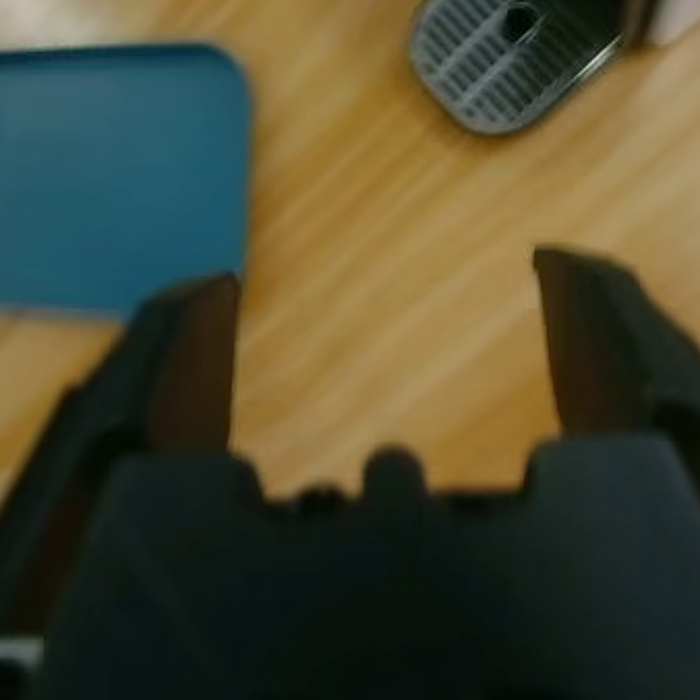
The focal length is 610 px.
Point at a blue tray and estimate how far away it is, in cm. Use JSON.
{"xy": [88, 170], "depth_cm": 38.6}
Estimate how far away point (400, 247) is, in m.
0.338
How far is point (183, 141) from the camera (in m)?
0.369
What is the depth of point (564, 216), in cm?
31.6
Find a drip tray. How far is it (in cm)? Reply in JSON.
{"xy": [502, 48], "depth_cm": 29.9}
